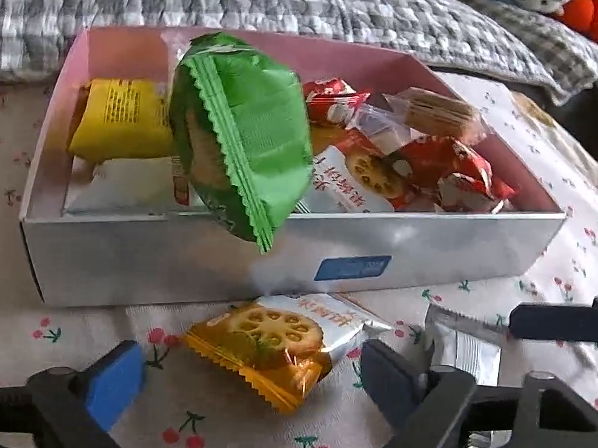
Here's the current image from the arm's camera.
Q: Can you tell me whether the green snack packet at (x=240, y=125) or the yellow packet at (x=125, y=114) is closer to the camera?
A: The green snack packet
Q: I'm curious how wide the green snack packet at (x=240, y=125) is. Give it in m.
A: 0.049 meters
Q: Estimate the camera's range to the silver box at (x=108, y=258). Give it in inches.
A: 6.1 inches
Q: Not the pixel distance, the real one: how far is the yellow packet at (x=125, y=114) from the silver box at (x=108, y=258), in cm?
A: 11.1 centimeters
